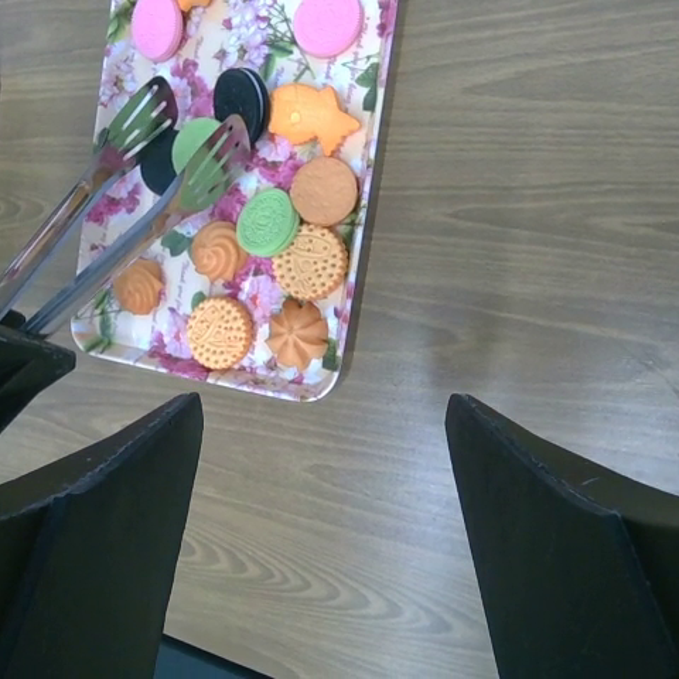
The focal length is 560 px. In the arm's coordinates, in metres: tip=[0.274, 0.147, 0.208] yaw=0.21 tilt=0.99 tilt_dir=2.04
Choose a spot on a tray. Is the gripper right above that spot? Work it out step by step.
Tray: at (234, 34)
Going straight down, the gripper lands at: (442, 385)
Offset right in the picture ≈ -0.131 m
Offset up in the picture ≈ 0.238 m
Picture right, in the arm's axes = (cos(yaw), sin(yaw)) = (cos(0.21), sin(0.21)) = (0.978, 0.208)
Picture up, in the arm's axes = (-sin(yaw), cos(yaw)) = (-0.208, 0.978)
Move = offset right * picture right + offset up * picture up = -0.131 * (0.978, 0.208) + 0.238 * (-0.208, 0.978) = (-0.178, 0.206) m
Goal = tip + move = (0.274, 0.147) + (-0.178, 0.206) = (0.096, 0.353) m
Length of the move = sqrt((-0.178)^2 + 0.206^2) = 0.272 m
Lined up (within 0.02 m)? 0.272 >= 0.02, so no
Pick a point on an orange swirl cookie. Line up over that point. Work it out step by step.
Orange swirl cookie: at (218, 255)
Going straight down, the gripper lands at: (442, 385)
Offset right in the picture ≈ -0.138 m
Offset up in the picture ≈ 0.086 m
Picture right, in the arm's axes = (cos(yaw), sin(yaw)) = (cos(0.21), sin(0.21)) = (0.978, 0.208)
Picture up, in the arm's axes = (-sin(yaw), cos(yaw)) = (-0.208, 0.978)
Move = offset right * picture right + offset up * picture up = -0.138 * (0.978, 0.208) + 0.086 * (-0.208, 0.978) = (-0.153, 0.055) m
Goal = tip + move = (0.274, 0.147) + (-0.153, 0.055) = (0.121, 0.202) m
Length of the move = sqrt((-0.153)^2 + 0.055^2) = 0.163 m
Lined up before moving (within 0.02 m)? 0.163 >= 0.02, so no
